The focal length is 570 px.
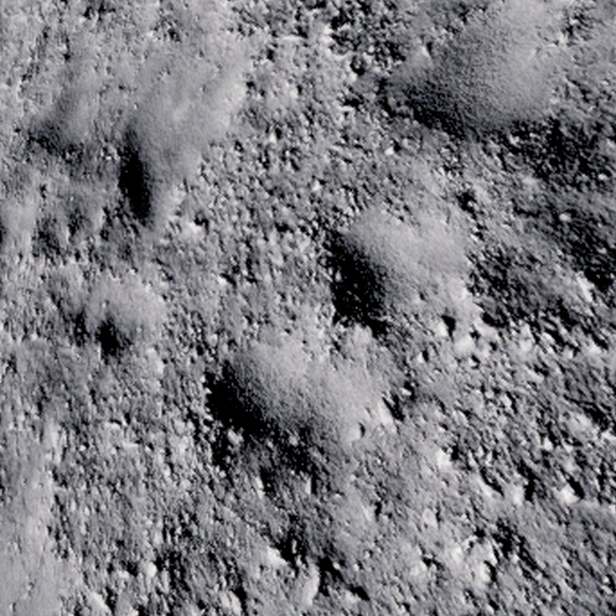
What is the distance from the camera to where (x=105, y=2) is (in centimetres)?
595

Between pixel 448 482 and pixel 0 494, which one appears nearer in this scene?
pixel 448 482

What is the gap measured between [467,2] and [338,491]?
3034 millimetres

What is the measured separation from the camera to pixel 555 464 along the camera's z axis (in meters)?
2.55

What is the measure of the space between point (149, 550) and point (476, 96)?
10.9 feet

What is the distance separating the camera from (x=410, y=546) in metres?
2.73

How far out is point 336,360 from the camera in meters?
3.25

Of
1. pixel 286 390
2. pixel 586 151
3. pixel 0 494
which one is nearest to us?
pixel 586 151

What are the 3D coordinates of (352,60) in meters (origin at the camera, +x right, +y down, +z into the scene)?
(0.30, -1.69, 3.96)

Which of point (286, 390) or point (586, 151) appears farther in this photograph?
point (286, 390)

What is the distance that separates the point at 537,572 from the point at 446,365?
3.23 feet

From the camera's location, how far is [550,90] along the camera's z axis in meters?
3.16

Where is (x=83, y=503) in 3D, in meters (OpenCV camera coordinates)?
(-1.54, 1.34, 3.86)

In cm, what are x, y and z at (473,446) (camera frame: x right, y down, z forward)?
(77, 65, 274)

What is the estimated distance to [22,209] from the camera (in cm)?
550

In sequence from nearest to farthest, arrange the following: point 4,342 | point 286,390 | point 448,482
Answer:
point 448,482, point 286,390, point 4,342

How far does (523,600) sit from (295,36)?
390 cm

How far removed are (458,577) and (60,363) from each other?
3327 millimetres

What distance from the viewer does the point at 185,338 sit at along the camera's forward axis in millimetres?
3883

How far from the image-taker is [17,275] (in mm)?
5173

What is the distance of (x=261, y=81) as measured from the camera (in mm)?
4356

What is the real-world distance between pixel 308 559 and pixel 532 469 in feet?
3.95

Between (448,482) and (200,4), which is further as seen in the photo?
(200,4)
